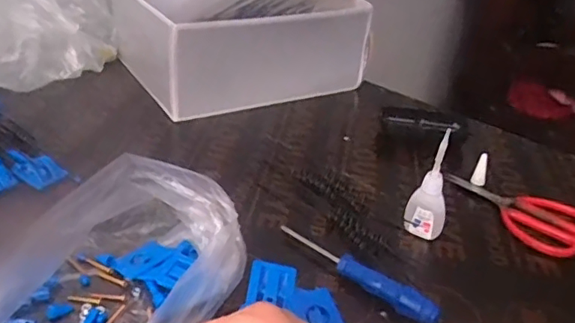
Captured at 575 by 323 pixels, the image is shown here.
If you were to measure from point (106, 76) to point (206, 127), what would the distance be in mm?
225

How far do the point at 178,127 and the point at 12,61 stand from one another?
0.232 m

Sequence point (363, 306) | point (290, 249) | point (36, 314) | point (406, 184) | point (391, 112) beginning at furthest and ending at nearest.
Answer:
point (391, 112), point (406, 184), point (290, 249), point (363, 306), point (36, 314)

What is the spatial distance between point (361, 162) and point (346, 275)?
19.5 cm

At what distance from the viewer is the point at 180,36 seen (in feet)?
1.981

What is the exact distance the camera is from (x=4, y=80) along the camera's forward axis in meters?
0.697

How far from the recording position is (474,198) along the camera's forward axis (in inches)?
22.38

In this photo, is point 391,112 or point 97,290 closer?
point 97,290

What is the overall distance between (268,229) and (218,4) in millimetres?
441

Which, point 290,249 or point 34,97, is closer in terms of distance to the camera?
point 290,249

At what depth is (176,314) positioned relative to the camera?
386mm

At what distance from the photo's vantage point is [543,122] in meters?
1.961

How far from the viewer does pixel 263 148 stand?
62.9 centimetres

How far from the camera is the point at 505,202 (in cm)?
55.8

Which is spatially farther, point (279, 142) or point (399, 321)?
point (279, 142)

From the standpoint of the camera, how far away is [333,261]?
18.29 inches

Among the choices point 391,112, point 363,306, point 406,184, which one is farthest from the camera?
point 391,112

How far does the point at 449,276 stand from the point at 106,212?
0.942 feet

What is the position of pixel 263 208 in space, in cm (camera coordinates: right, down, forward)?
(-2.3, 4.6, 53.0)

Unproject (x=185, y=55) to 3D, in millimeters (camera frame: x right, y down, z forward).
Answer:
(-117, -122, 624)

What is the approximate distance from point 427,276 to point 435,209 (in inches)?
2.47

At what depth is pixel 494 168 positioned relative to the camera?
0.612 metres

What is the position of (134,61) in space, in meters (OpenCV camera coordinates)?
(-0.220, -0.144, 0.782)
